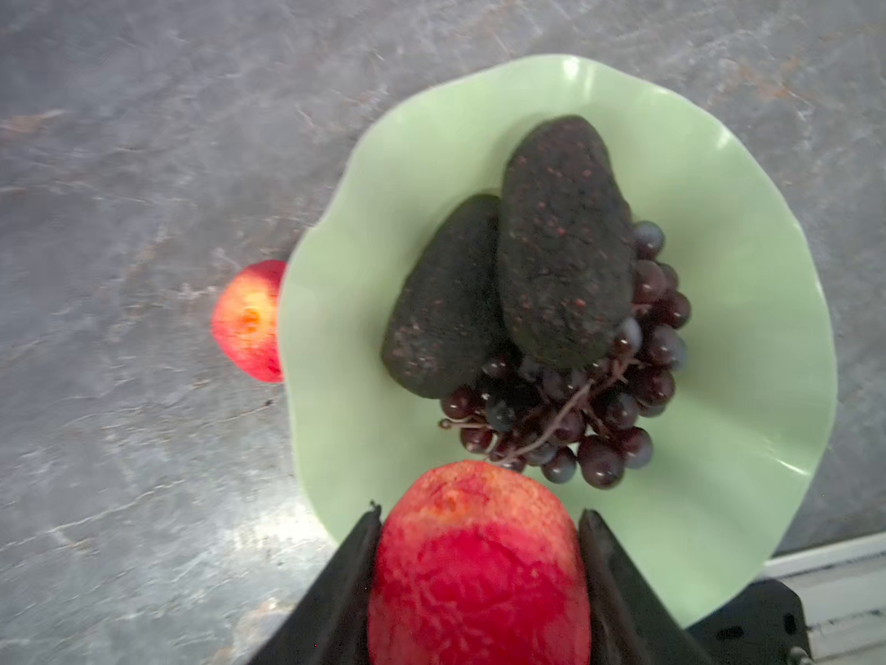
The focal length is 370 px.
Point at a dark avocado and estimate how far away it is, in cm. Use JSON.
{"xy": [566, 247], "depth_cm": 11.4}
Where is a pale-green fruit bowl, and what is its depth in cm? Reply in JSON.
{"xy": [699, 513], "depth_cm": 16.6}
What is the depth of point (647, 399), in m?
0.169
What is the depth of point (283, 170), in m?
0.207
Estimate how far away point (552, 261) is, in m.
0.115
